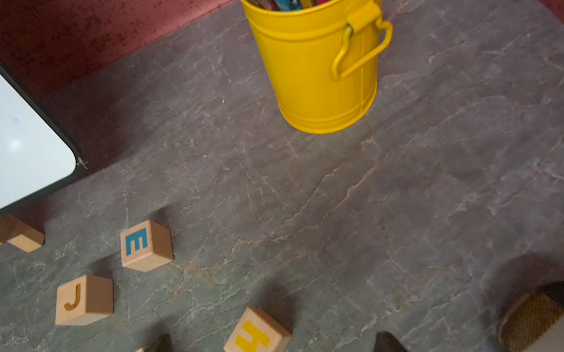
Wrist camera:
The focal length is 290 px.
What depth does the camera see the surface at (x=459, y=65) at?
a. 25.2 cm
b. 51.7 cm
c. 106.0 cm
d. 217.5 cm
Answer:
a
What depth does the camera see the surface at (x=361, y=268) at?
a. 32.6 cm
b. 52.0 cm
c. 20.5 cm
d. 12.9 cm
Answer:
c
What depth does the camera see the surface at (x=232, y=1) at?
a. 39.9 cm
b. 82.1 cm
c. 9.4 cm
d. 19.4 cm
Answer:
a
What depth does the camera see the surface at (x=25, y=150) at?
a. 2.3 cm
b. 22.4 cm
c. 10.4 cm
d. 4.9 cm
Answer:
b
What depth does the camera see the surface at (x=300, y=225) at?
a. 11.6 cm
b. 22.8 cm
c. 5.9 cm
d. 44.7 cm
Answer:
b
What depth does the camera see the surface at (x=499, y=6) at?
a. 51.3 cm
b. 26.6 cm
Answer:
b
